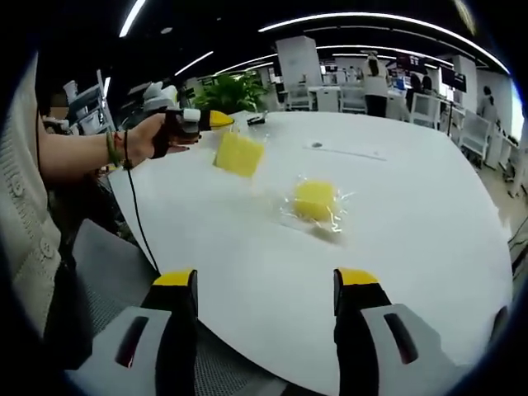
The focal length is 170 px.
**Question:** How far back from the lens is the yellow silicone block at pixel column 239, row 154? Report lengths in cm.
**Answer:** around 32.1 cm

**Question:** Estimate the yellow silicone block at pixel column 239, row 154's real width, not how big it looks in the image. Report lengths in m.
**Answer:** around 0.082 m

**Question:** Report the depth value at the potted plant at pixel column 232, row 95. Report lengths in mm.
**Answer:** around 709 mm

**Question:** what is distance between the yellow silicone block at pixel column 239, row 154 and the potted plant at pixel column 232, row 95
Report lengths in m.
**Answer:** around 0.561 m

